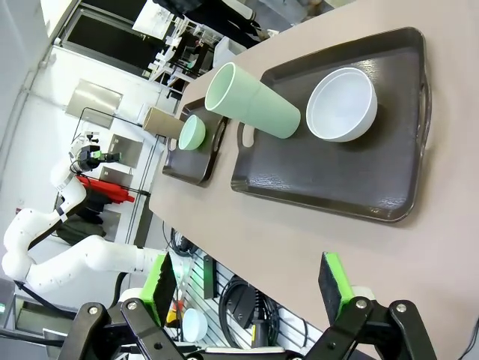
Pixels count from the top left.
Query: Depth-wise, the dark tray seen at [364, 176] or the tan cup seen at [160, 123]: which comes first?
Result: Pretty sure it's the dark tray.
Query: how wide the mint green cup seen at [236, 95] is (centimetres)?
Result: About 7.3 cm across.
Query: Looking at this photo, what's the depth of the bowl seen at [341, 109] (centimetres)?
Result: Roughly 39.2 cm from the viewpoint.
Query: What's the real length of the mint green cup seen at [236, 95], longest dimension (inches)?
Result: About 6.9 in, I think.
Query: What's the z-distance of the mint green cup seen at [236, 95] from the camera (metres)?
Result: Estimated at 0.399 m.
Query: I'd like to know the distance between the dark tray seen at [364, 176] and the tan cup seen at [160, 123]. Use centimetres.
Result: About 70.2 cm apart.
